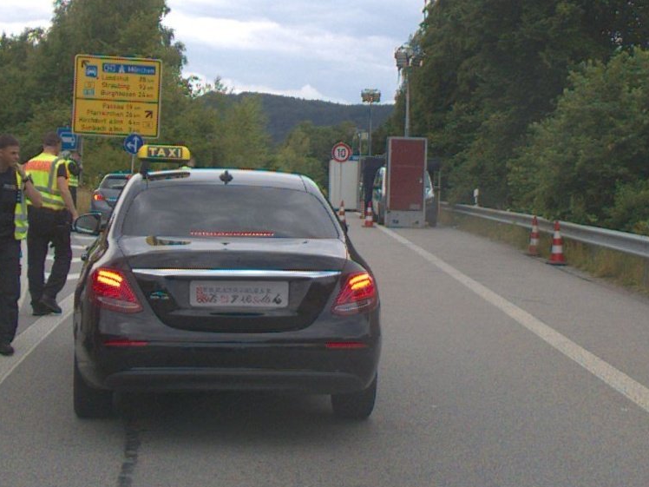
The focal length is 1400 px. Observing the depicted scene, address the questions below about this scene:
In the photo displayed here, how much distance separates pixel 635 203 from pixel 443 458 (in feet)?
60.2

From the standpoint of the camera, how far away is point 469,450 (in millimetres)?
7816

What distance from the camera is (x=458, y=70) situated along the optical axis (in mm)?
61675

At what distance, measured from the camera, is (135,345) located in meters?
7.54

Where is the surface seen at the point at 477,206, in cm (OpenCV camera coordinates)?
(458, -107, 4216)

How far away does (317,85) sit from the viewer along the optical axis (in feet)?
145

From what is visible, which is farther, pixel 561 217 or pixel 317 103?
pixel 317 103

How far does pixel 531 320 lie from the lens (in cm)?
1494

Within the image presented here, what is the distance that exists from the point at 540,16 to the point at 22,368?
35.0 m

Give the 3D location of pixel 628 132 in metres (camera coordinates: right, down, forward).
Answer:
(5.75, -2.01, 26.59)

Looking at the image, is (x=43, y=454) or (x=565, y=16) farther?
(x=565, y=16)

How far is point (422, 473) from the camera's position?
7.23 meters

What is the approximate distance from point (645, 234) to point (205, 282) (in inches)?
623

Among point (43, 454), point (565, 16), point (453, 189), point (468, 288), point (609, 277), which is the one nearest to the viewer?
point (43, 454)

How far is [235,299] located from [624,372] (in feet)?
14.5

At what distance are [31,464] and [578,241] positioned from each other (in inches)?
775

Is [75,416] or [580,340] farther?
[580,340]

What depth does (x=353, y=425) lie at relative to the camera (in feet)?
26.6

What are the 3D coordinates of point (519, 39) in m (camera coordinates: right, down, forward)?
(6.05, -6.03, 43.39)

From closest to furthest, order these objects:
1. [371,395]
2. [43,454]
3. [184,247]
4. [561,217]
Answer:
[43,454] < [371,395] < [184,247] < [561,217]

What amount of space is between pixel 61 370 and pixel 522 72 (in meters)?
37.1

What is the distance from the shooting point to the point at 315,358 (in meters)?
7.64

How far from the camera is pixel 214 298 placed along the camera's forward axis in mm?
7642
